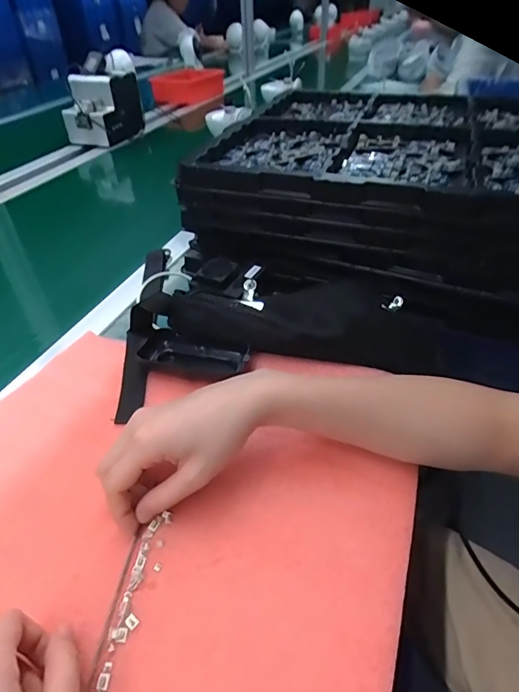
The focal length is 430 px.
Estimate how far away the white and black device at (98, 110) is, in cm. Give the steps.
Edge pixels: (61, 111), (143, 111)
True size ~ 21.7 cm
Size in the image = 143 - 61 = 82 px
Distance = focal length * true size / size in the image = 430 * 21.7 / 82 = 113.8 cm
